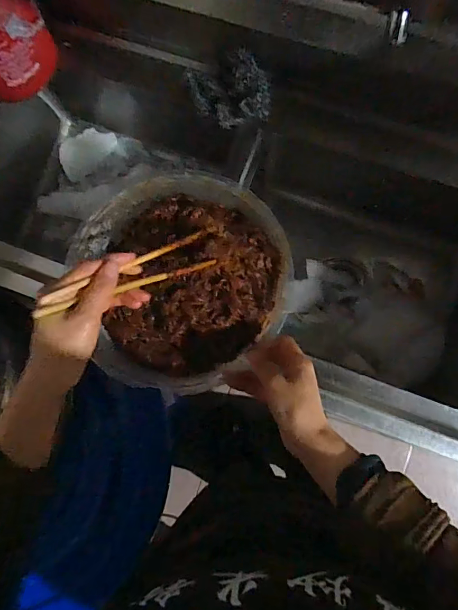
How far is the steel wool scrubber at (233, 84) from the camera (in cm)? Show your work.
Edges: (235, 49), (264, 123)
True span ~ 11.6 cm
Span in the image = sqrt((264 - 235)**2 + (123 - 49)**2) = 79 px
Focal length ~ 410 px
Distance from the camera = focal length * true span / span in the image = 410 * 11.6 / 79 = 60.2 cm
